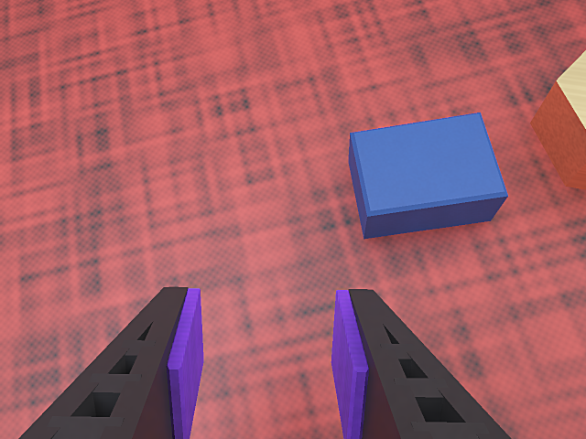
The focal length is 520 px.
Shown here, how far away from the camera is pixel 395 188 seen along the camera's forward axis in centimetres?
13.7

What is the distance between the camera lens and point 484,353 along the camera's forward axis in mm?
137

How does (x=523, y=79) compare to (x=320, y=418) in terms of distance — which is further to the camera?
(x=523, y=79)

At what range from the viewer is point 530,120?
16.3 cm

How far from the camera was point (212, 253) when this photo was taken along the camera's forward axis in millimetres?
152

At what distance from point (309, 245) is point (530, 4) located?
112 millimetres

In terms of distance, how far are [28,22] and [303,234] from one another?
138mm

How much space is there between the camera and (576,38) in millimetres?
173

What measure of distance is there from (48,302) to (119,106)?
69mm

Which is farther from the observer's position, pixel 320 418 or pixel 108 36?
pixel 108 36

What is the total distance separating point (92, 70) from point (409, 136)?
11.5 cm

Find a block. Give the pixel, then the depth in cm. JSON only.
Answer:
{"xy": [425, 176], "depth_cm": 13.7}

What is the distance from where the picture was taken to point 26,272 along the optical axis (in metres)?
0.154

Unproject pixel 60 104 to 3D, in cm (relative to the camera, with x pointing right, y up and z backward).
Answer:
(-8.1, 4.0, -17.8)

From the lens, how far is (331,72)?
17.5 cm

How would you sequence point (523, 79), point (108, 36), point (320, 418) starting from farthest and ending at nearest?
1. point (108, 36)
2. point (523, 79)
3. point (320, 418)

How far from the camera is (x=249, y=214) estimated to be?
156mm

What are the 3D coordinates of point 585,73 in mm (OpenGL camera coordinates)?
(77, 39, -144)
